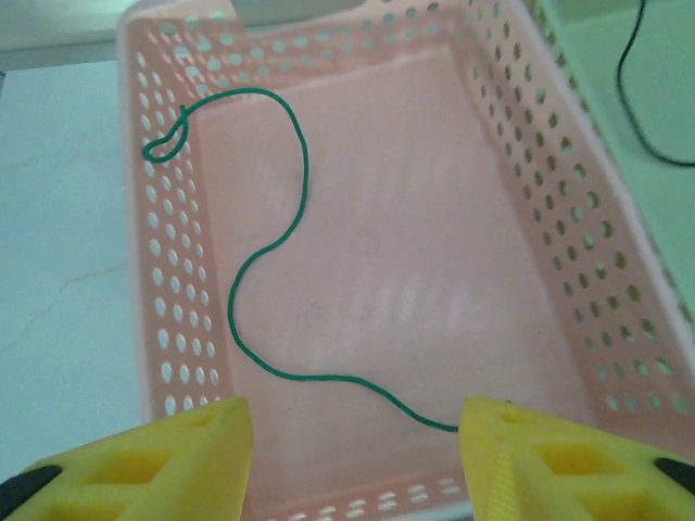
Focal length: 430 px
**Question:** Would turning the camera right swing it toward or away from the pink basket @ x=469, y=255?
**Answer:** Toward

**Question:** Which side edge, left or right, would the pink basket @ x=469, y=255 leave the frame through if it took the shortest horizontal path out?
**Answer:** Right

**Question:** Starting at the middle of the photo, does the path to the pale green basket @ x=584, y=32 head towards or away from the right border?
**Answer:** Towards

